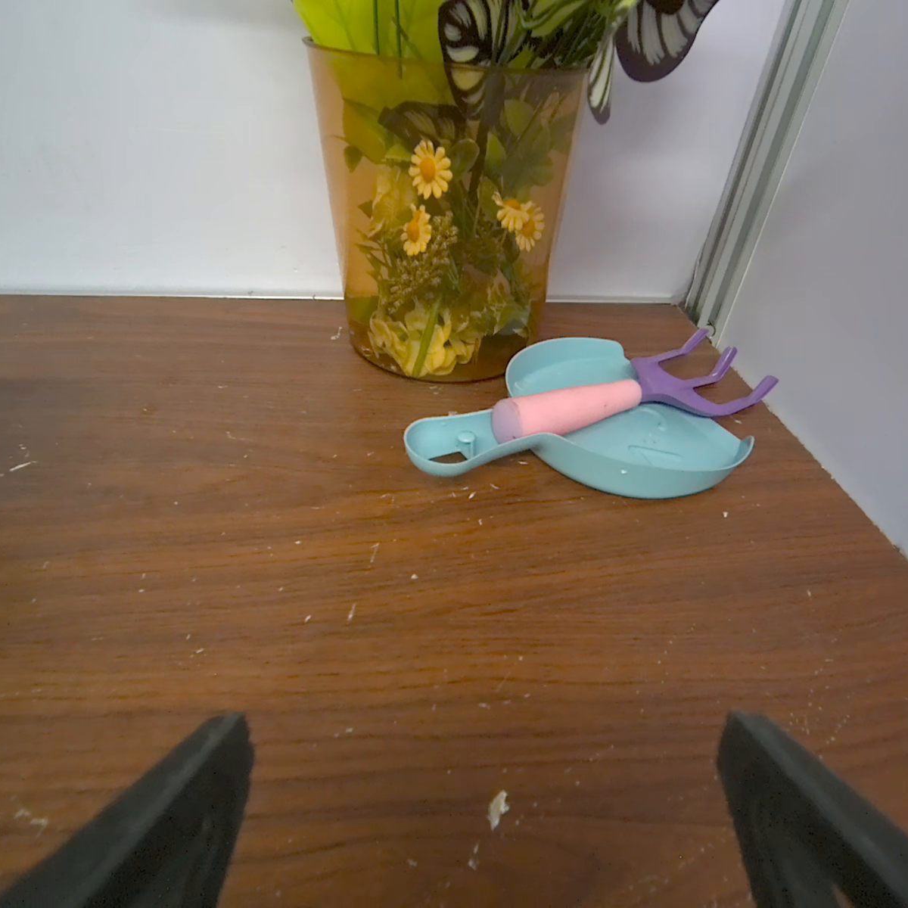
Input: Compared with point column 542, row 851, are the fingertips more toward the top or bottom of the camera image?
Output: Top.
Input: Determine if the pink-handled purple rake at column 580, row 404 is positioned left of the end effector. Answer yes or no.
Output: No.
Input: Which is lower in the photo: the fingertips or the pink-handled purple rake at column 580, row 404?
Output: The fingertips.
